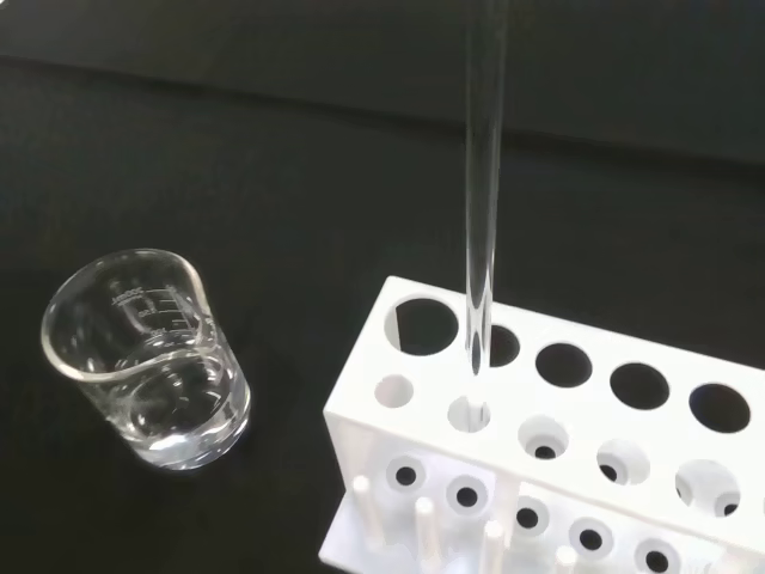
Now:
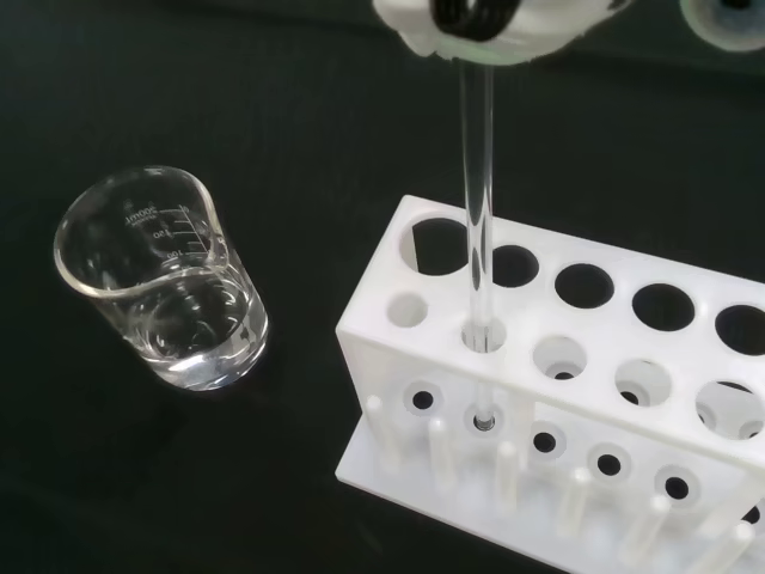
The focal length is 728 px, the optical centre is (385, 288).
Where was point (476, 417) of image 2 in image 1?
[459, 493]
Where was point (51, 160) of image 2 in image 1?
[33, 234]
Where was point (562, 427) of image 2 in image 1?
[545, 502]
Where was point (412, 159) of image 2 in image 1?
[392, 234]
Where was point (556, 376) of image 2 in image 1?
[538, 450]
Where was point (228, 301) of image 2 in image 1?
[211, 377]
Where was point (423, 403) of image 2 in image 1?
[406, 479]
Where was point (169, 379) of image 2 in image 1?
[148, 458]
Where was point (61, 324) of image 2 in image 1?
[40, 401]
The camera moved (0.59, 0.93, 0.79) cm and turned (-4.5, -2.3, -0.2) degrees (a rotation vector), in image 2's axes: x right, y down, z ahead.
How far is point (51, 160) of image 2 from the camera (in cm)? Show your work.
In image 1: (33, 234)
Lens distortion: small
Without the rotation = (33, 234) rotated by (4.5, 2.3, 0.2) degrees = (66, 176)
Shift in y = 176 - 160 = 16 px
Pixels from centre = 176 - 288 = -112 px
Depth = (focal length * move down - pixels from centre * move ahead) / shift = (728 * 0.93 - (-112) * 0.79) / 16 = (677.04 - (-88.48)) / 16 = 765.52 / 16 = 47.8 cm
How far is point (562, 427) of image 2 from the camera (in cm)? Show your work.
In image 1: (545, 502)
Lens distortion: small
Without the rotation = (545, 502) rotated by (4.5, 2.3, 0.2) degrees = (572, 443)
Shift in y = 443 - 427 = 16 px
Pixels from centre = 443 - 288 = 155 px
Depth = (focal length * move down - pixels from centre * move ahead) / shift = (728 * 0.93 - 155 * 0.79) / 16 = (677.04 - 122.45) / 16 = 554.59 / 16 = 34.7 cm
